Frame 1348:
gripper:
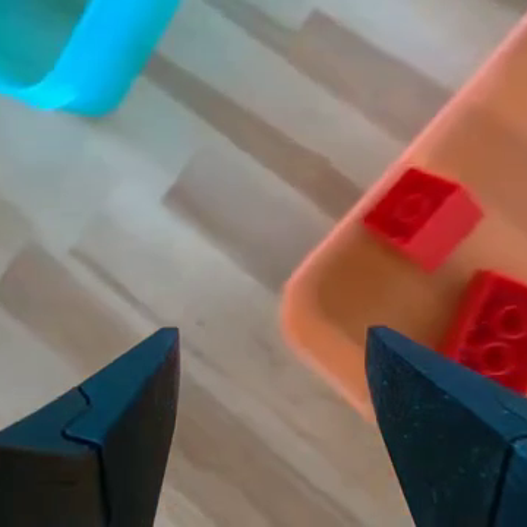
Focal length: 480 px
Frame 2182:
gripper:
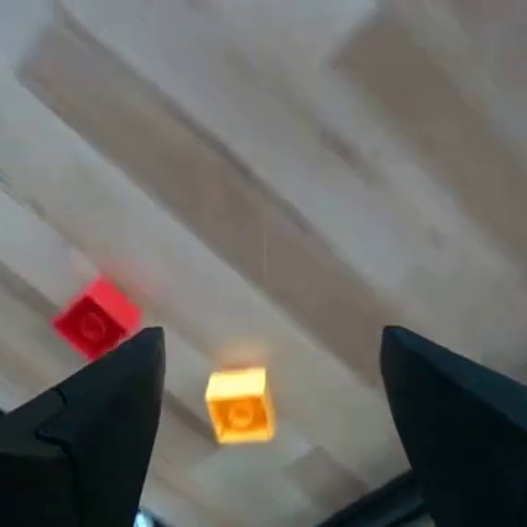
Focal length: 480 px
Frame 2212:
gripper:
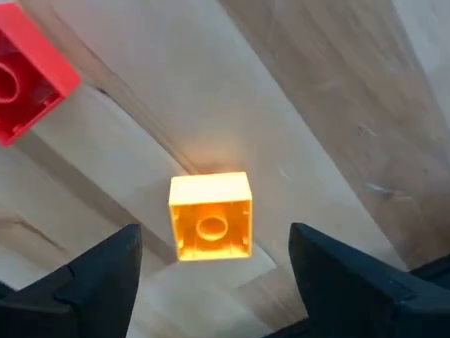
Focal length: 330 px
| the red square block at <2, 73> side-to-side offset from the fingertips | 2.9 inches left |
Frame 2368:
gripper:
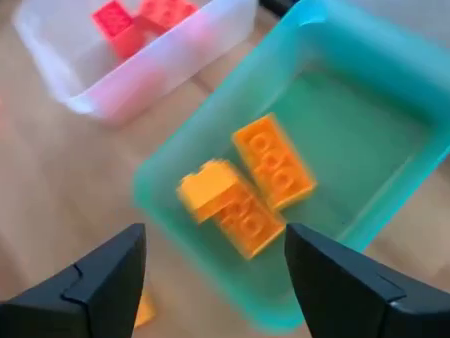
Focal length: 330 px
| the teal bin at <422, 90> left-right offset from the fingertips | 5.8 inches right |
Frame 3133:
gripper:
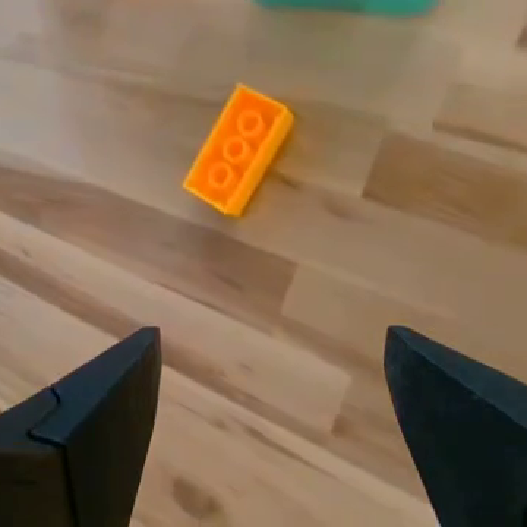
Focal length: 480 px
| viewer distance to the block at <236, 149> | 10.3 inches |
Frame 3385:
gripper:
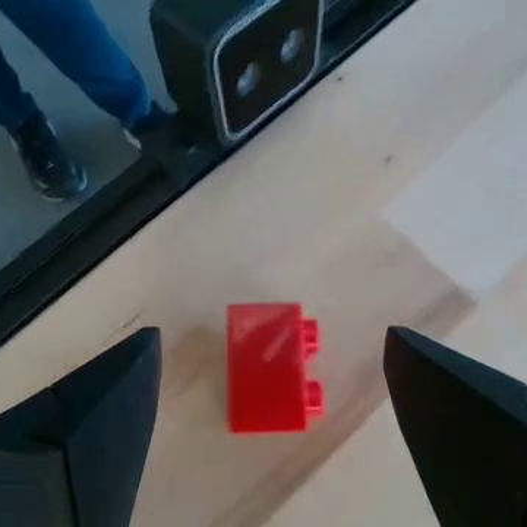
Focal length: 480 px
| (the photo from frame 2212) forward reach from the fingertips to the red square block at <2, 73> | 0.7 inches |
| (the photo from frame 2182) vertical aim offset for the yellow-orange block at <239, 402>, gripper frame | 4.1 inches down |
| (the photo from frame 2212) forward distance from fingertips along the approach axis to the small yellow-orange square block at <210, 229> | 1.0 inches |
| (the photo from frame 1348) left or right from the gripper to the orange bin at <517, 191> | right |
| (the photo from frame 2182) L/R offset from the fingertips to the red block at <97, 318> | 3.2 inches left |
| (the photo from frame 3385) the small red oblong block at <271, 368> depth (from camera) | 4.8 inches |
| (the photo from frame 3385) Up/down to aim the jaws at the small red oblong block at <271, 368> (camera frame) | down |
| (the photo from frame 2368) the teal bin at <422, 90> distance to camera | 8.5 inches |
